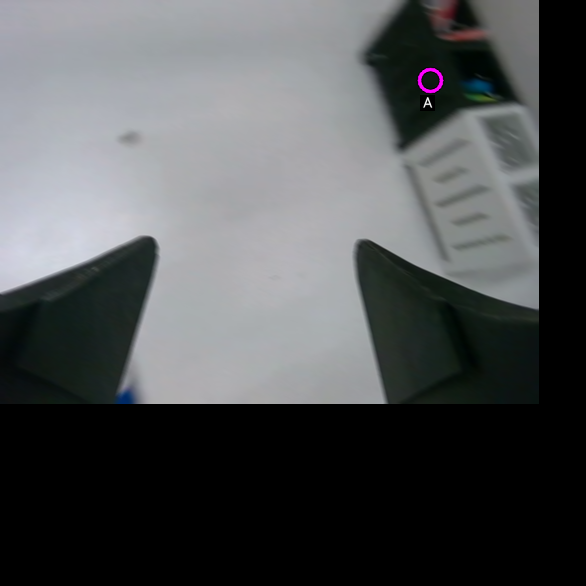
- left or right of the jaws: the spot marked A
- Right.
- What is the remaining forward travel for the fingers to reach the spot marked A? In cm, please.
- Roughly 31.6 centimetres.
